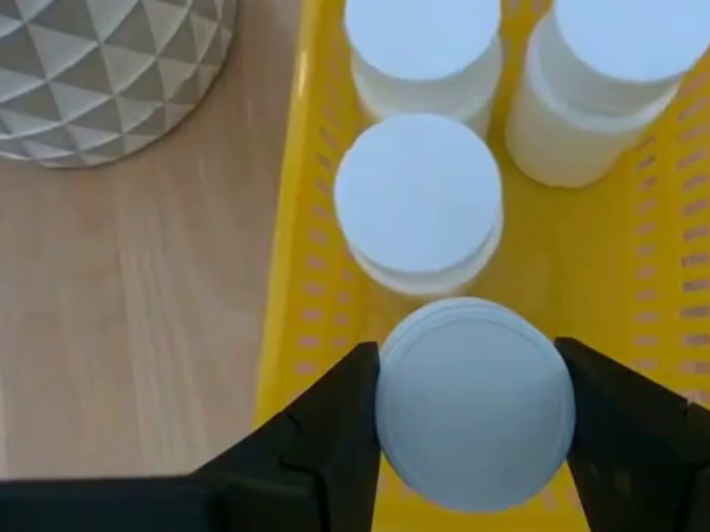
Taking the point at column 300, row 95 as the reference, how far behind it is the point at column 274, row 33 in depth?
Answer: 7.2 cm
I need the actual distance from the point at column 274, row 33 to the point at column 429, row 345, not the on-screen one.
Answer: 15.9 cm
Nearer to camera: the point at column 539, row 181, or the point at column 429, row 345?
Answer: the point at column 429, row 345
what's the gap in depth from the point at column 655, row 430 to the point at column 380, row 384
Answer: 2.9 cm
Depth to the point at column 100, row 21, please.
Answer: 14.5 cm
Estimate, in the real 3D scene, the distance from the point at column 380, row 384 to the point at column 655, row 430.
Answer: 4.4 cm
how far is it the point at column 100, row 21 to the point at column 539, row 181
Answer: 13.7 cm
